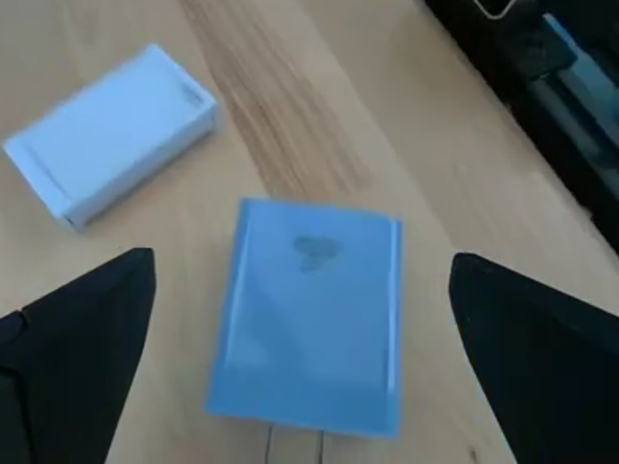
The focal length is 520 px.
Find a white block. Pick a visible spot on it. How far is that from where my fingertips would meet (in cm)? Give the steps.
Where the fingertips would meet: at (299, 272), depth ~ 11.0 cm
White block: at (110, 132), depth ~ 16.3 cm
Forward = object depth - fingertip depth = 16.3 - 11.0 = 5.3 cm
Right of the fingertips ~ -5.5 cm
Down from the fingertips ~ -3.5 cm
Distance = sqrt(forward**2 + right**2 + down**2) = sqrt(5.3**2 + (-5.5)**2 + (-3.5)**2) = 8.4 cm
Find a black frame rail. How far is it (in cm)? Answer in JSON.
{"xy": [565, 131], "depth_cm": 17.8}
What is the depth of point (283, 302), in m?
0.128
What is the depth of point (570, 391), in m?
0.071
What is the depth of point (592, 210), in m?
0.173
